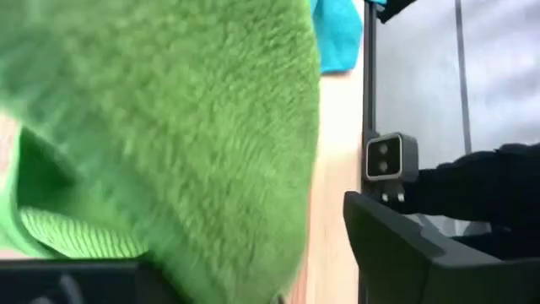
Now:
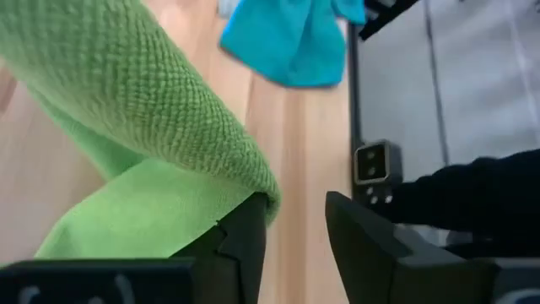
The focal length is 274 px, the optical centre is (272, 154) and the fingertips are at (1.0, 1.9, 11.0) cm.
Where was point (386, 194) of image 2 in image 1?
[398, 192]
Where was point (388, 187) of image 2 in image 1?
[400, 183]
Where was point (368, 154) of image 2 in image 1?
[380, 148]
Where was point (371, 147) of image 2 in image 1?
[384, 140]
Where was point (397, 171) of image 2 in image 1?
[412, 165]
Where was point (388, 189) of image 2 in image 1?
[400, 186]
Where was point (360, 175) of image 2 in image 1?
[371, 170]
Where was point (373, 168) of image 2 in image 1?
[385, 163]
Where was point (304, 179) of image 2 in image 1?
[313, 174]
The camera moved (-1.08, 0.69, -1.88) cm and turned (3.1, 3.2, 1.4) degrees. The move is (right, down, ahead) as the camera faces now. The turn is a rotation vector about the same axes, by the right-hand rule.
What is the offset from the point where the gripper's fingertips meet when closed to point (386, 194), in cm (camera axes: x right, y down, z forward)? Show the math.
In image 1: (398, 192)
Lens distortion: small
Corrected for the turn = (398, 192) rotated by (-3.1, -3.2, -1.4) degrees = (382, 203)
Disparity in y = 203 − 194 = 9 px, too small to triangulate
Depth ≈ 29.2 cm
Right of the camera = (x − centre x) × depth / focal length = (386 − 272) × 29.2 / 274 = 12.1 cm
Down from the camera = (y − centre y) × depth / focal length = (194 − 154) × 29.2 / 274 = 4.3 cm
Offset = (right, down, depth) − fingertips = (12.1, 4.3, 29.2) − (1.0, 1.9, 11.0) = (11.1, 2.4, 18.2) cm
Would closing now pinch that exact spot? no
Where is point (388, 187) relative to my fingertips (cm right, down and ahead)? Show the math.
In image 1: (400, 183)
Lens distortion: small
Corrected for the turn = (400, 183) rotated by (-3.1, -3.2, -1.4) degrees = (383, 194)
Disparity in y = 194 − 187 = 7 px, too small to triangulate
Depth ≈ 28.8 cm
Right of the camera = (x − centre x) × depth / focal length = (388 − 272) × 28.8 / 274 = 12.2 cm
Down from the camera = (y − centre y) × depth / focal length = (187 − 154) × 28.8 / 274 = 3.5 cm
Offset = (right, down, depth) − fingertips = (12.2, 3.5, 28.8) − (1.0, 1.9, 11.0) = (11.2, 1.6, 17.8) cm
Would closing now pinch that exact spot? no
